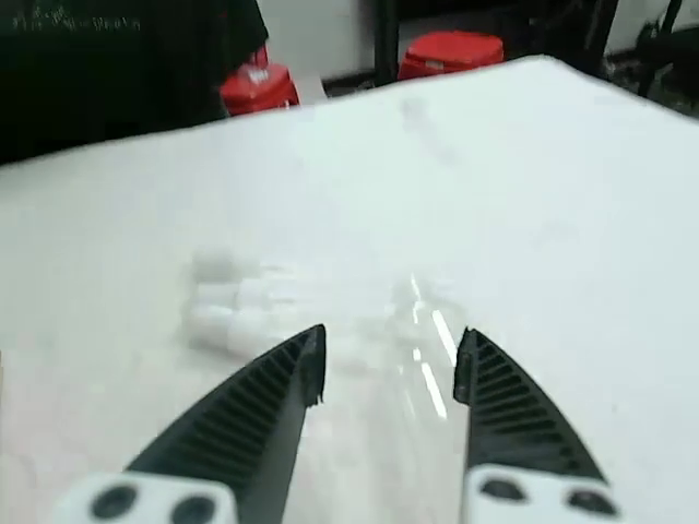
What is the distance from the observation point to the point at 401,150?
0.388 metres

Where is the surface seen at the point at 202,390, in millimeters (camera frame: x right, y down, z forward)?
(-71, 58, 224)

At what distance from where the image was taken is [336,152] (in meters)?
0.386

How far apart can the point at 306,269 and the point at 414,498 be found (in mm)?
137

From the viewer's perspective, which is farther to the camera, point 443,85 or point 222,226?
point 443,85

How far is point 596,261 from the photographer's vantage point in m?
0.286

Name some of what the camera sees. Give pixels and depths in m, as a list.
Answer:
- spray tops [238,300]: 0.242 m

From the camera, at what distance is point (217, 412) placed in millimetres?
96

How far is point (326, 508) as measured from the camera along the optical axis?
187 mm

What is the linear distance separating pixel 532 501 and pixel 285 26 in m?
2.141

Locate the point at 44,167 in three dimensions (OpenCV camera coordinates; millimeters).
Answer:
(-242, -73, 380)

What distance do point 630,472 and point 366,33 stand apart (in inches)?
86.99

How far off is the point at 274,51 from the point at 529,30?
1.009 meters

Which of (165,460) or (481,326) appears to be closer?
(165,460)

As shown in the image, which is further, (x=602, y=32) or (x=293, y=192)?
(x=602, y=32)

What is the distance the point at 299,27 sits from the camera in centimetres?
198.5

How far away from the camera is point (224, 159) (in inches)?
15.01

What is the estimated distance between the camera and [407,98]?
45.9 cm
